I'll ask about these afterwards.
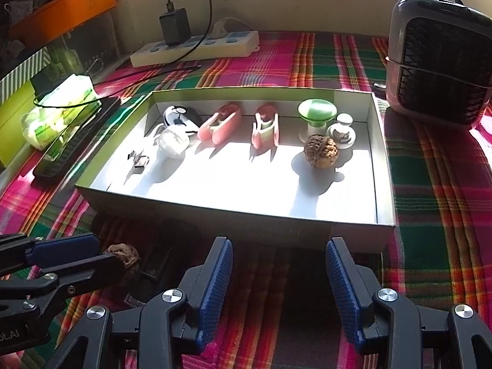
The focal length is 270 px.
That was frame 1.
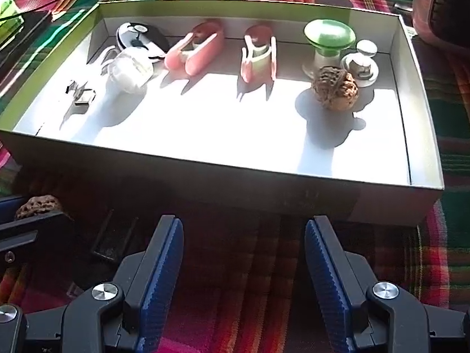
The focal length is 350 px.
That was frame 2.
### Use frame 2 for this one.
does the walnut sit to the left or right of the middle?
right

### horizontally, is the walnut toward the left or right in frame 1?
right

